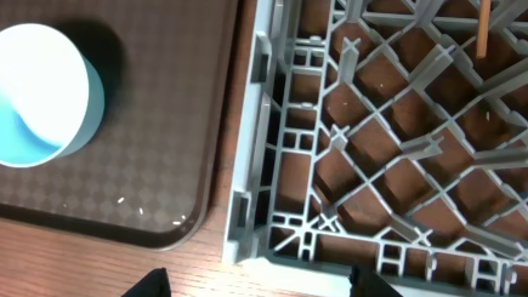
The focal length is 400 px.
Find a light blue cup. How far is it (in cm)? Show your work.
Pixel: (33, 97)
Opposite edges: (6, 30), (53, 157)
Size in pixels = sqrt((53 - 6)**2 + (157 - 30)**2) = 135 px
Real size ~ 11.3 cm
Distance = focal length * real size / size in pixels = 400 * 11.3 / 135 = 33.5 cm
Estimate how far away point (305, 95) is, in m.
0.322
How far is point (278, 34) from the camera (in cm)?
26.8
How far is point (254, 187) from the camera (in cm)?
25.6
